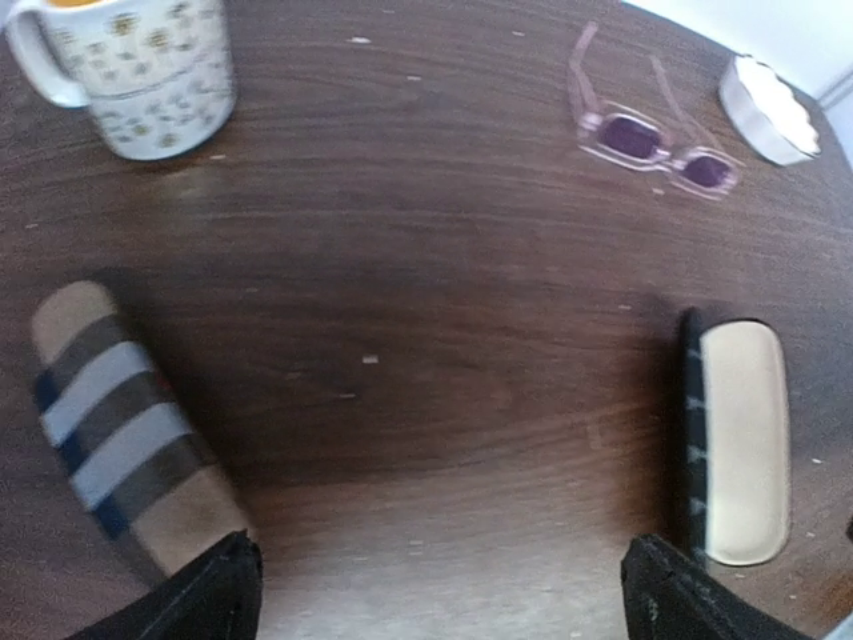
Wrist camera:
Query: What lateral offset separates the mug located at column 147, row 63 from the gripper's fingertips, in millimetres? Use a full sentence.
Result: Measured sideways from the fingers, the position of the mug located at column 147, row 63 is 137mm left.
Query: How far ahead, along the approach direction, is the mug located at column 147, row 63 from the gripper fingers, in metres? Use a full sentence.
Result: The mug located at column 147, row 63 lies ahead of the gripper tips, along the gripper axis, by 0.12m.
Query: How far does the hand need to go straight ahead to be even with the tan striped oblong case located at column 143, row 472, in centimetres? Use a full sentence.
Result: The fingertips would come level with the tan striped oblong case located at column 143, row 472 after a forward move of 5cm.
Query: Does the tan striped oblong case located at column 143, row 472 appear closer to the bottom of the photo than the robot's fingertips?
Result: No.
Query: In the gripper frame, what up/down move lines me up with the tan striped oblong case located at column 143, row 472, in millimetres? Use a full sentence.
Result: In the gripper's frame, the vertical correction needed to align with the tan striped oblong case located at column 143, row 472 is 26mm down.
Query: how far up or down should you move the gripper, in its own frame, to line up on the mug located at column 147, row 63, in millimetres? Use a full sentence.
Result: In the end effector's frame, the vertical correction needed to align with the mug located at column 147, row 63 is 138mm up.
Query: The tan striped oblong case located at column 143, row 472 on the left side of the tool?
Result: yes
